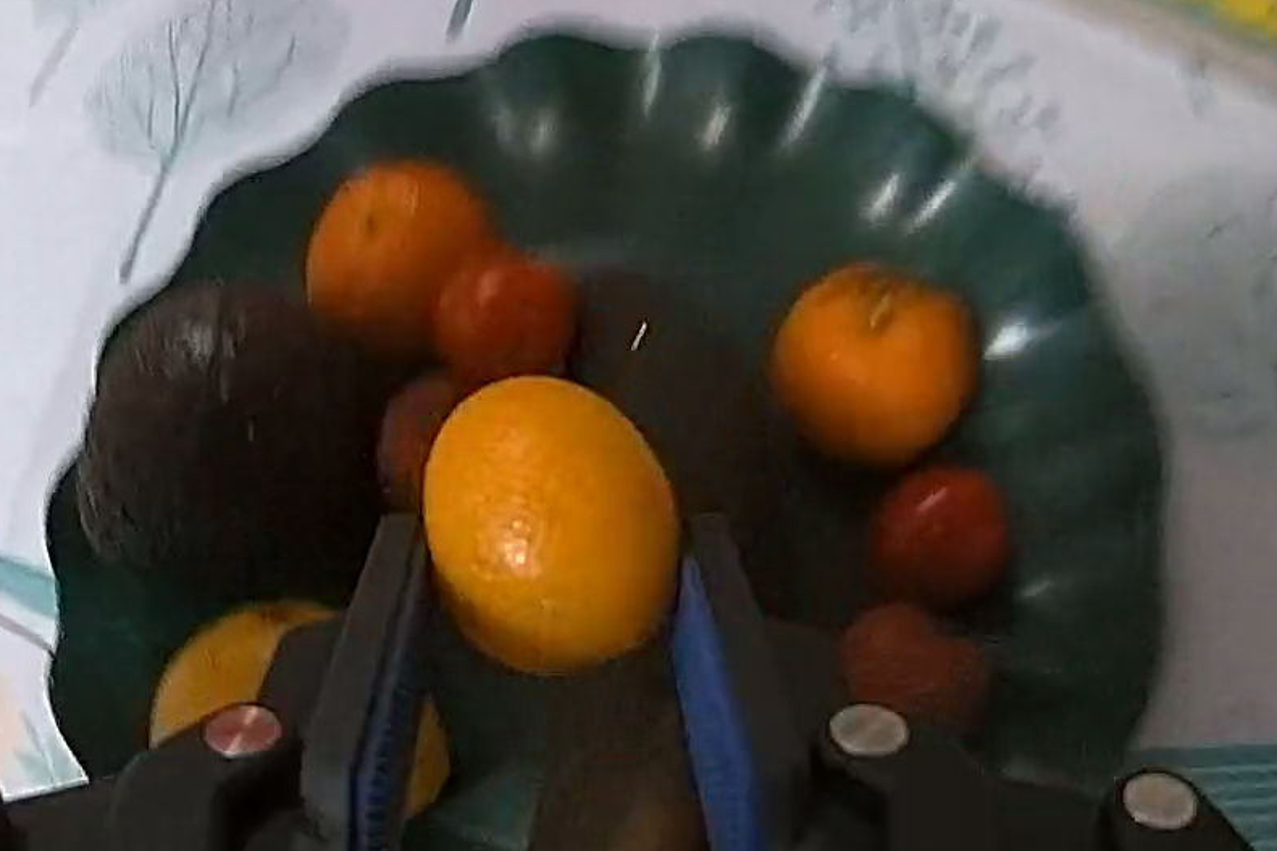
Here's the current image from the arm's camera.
Of the avocado and the orange, the one in front from the camera's view is the orange.
From the image, the width of the orange is estimated at 1.1 in.
In camera coordinates, the dark green plate has a depth of 7.3 in.
